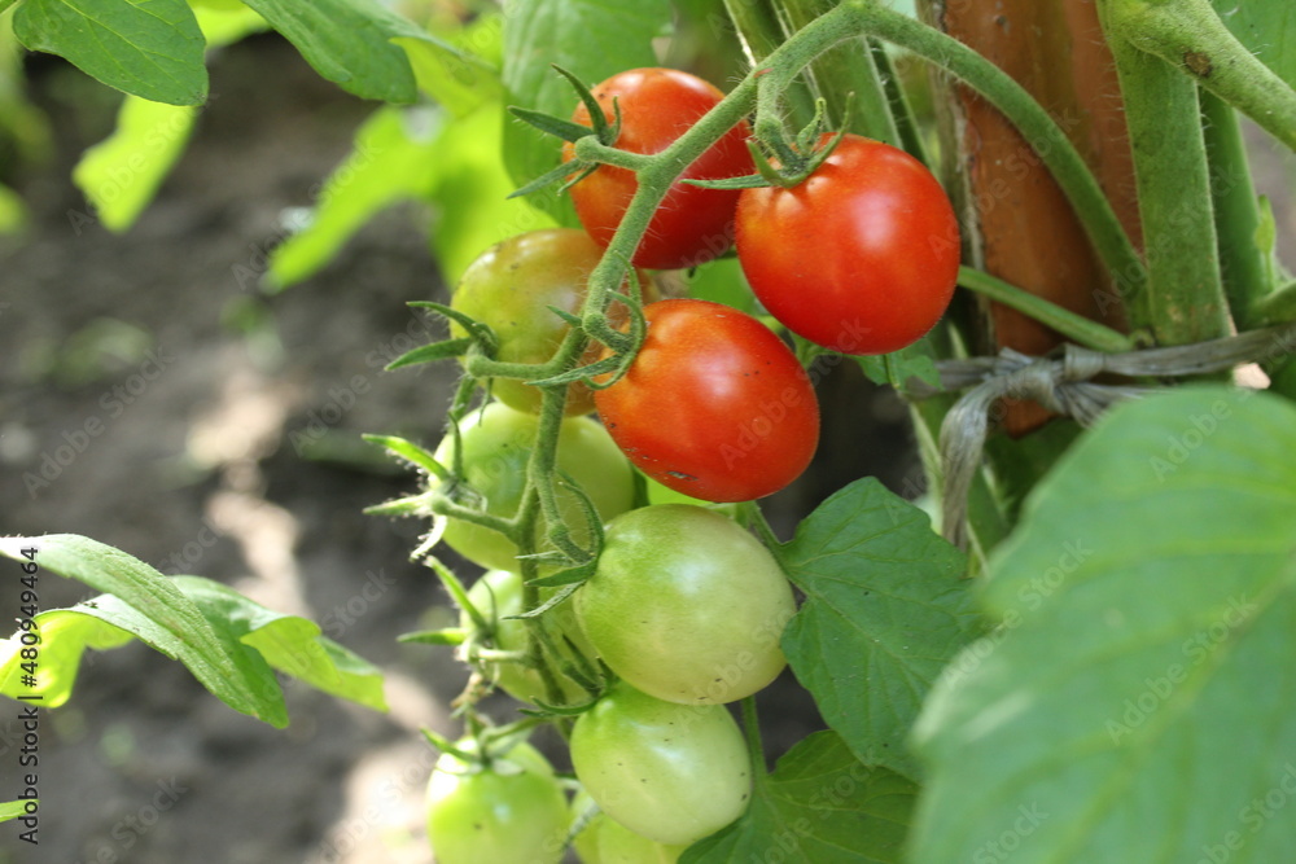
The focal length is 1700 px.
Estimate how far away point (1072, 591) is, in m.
0.201
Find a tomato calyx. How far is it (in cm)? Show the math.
Position in the image: (787, 156)
Endpoints: (681, 181), (849, 122)
Apparent span = sqrt((849 - 681)^2 + (181 - 122)^2) = 178 px
Real span ≈ 2.8 cm
Distance from the camera = focal length * real span / apparent span = 1700 * 2.8 / 178 = 26.7 cm
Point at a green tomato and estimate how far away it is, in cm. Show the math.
Position in the image: (686, 605)
Endpoints: (603, 548), (782, 667)
Apparent span = sqrt((782 - 603)^2 + (667 - 548)^2) = 215 px
Real span ≈ 3.6 cm
Distance from the camera = focal length * real span / apparent span = 1700 * 3.6 / 215 = 28.5 cm
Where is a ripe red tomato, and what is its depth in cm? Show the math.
Position in the image: (854, 249)
Endpoints: (738, 246), (958, 251)
Apparent span = sqrt((958 - 738)^2 + (251 - 246)^2) = 220 px
Real span ≈ 3.5 cm
Distance from the camera = focal length * real span / apparent span = 1700 * 3.5 / 220 = 27.0 cm
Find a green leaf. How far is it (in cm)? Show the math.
Position in the image: (875, 615)
Endpoints: (870, 478), (880, 763)
Apparent span = sqrt((880 - 870)^2 + (763 - 478)^2) = 285 px
Real span ≈ 4.8 cm
Distance from the camera = focal length * real span / apparent span = 1700 * 4.8 / 285 = 28.6 cm
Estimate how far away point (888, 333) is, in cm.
27.2
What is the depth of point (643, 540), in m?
0.282
